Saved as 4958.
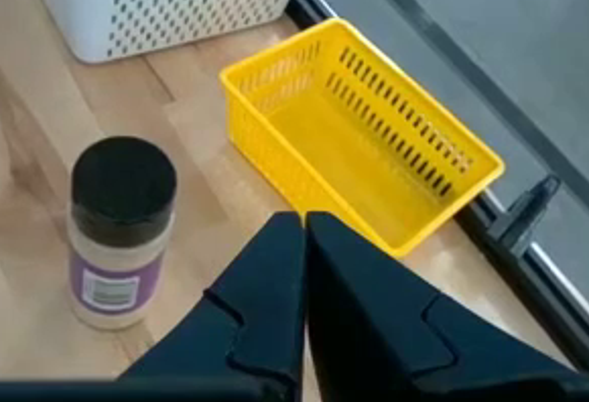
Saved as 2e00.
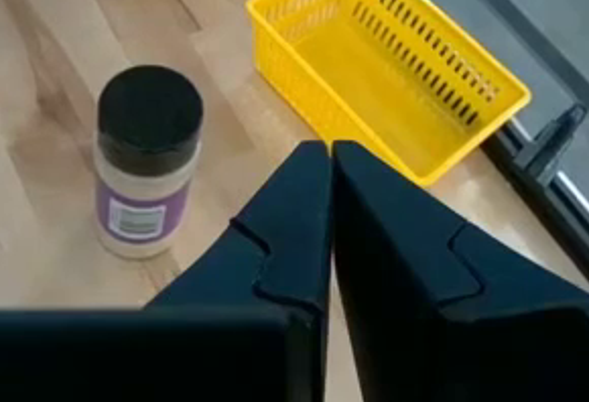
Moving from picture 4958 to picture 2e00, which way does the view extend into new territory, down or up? down
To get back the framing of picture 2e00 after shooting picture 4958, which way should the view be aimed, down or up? down
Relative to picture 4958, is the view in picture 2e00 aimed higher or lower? lower
